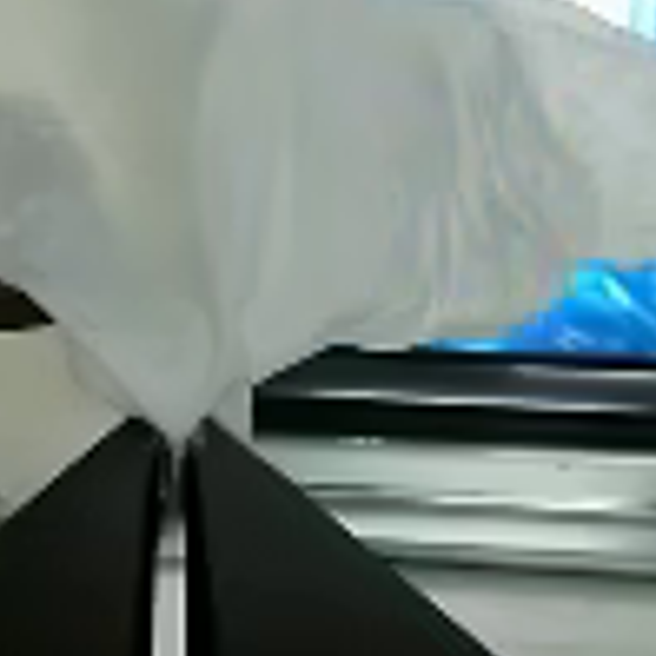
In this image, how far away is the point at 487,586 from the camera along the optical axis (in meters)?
0.468

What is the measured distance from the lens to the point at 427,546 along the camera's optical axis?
46.6 cm

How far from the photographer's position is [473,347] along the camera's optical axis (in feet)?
1.467

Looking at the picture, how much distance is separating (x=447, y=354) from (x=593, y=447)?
0.165 feet

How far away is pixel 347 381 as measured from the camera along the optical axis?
45.7cm

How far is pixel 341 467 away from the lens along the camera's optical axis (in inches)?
18.22

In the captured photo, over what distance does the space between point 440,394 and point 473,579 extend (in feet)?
0.192

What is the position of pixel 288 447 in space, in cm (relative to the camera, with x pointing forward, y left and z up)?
(46.1, 1.2, -3.6)

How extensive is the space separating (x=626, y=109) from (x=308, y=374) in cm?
12.2

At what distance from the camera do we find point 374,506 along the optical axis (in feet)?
1.525

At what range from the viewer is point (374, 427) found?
1.506 feet

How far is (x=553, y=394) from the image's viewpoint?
0.452 metres

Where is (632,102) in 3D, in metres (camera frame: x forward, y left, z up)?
(0.405, -0.079, 0.059)

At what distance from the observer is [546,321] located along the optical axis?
44.2 centimetres

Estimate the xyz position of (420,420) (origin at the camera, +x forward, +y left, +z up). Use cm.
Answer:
(45.8, -2.7, -2.7)
